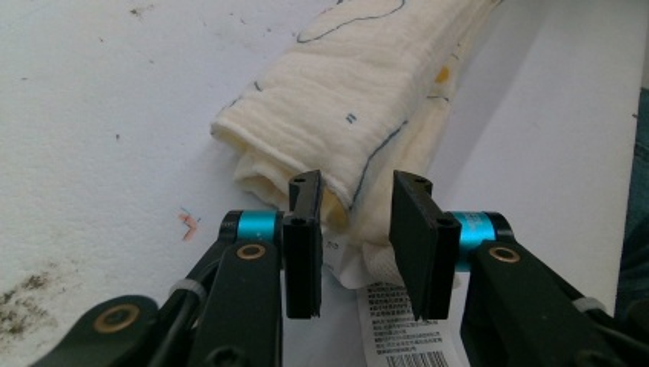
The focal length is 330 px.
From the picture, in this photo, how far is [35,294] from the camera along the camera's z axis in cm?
10.7

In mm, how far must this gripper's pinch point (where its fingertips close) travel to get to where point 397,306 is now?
39

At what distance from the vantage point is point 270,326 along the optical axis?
0.051 metres

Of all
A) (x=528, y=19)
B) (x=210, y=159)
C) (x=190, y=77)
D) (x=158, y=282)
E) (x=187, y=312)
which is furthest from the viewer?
(x=528, y=19)

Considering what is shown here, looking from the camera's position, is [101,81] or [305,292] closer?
[305,292]

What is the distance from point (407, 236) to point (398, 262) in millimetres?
10

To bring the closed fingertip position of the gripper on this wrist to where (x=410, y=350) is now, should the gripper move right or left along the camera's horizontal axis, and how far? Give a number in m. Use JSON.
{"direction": "right", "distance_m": 0.019}

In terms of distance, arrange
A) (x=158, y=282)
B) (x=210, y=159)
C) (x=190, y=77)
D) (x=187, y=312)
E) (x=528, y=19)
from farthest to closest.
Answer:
(x=528, y=19) > (x=190, y=77) > (x=210, y=159) > (x=158, y=282) > (x=187, y=312)

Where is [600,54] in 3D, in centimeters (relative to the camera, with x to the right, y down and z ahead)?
(16.9, -7.9, 20.2)

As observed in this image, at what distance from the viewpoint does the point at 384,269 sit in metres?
0.100

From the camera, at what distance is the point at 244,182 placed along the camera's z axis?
12.0cm

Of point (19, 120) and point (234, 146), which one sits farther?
point (19, 120)

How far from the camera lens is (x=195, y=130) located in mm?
146

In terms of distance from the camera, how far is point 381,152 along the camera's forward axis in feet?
0.389

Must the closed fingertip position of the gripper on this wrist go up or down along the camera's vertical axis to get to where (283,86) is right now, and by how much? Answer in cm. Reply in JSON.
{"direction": "up", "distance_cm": 4.4}

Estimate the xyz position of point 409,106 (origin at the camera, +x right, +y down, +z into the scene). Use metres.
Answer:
(0.035, -0.032, 0.137)

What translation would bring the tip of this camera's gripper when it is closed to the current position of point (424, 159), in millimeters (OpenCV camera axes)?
(31, -17, 22)

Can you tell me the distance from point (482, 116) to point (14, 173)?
205mm

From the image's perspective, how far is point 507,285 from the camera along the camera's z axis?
2.40 inches

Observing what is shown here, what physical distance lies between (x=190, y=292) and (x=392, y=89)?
4.06 inches

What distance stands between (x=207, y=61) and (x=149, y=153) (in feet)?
0.195

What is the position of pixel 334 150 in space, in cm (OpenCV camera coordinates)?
(0.3, -1.1, 10.8)

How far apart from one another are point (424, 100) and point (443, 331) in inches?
3.87

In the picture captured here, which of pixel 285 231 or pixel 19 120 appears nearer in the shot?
pixel 285 231

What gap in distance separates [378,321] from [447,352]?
2.4 cm

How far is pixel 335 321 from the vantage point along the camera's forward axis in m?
0.111

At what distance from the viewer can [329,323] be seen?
0.111m
